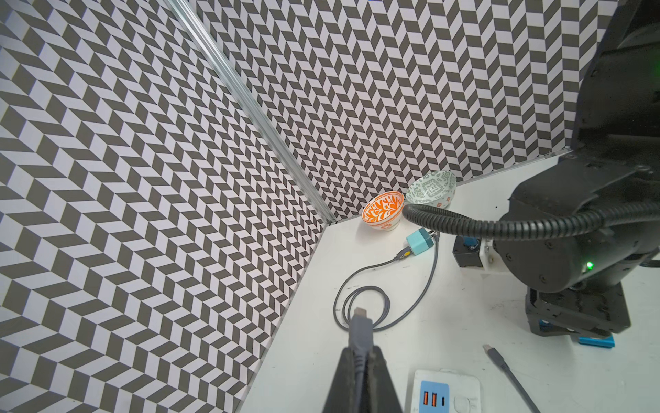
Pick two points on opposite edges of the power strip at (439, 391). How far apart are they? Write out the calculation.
Actual span: about 8.0 cm
Edges: (412, 391), (480, 391)
Span in the image = 480 - 412 = 68 px
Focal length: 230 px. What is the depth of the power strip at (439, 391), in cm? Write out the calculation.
Distance = focal length * actual span / span in the image = 230 * 8.0 / 68 = 27.1 cm
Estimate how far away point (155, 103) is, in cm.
45.3
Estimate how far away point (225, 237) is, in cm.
51.5
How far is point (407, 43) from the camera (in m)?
0.474
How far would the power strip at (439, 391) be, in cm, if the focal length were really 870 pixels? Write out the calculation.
Distance = focal length * actual span / span in the image = 870 * 8.0 / 68 = 102.4 cm
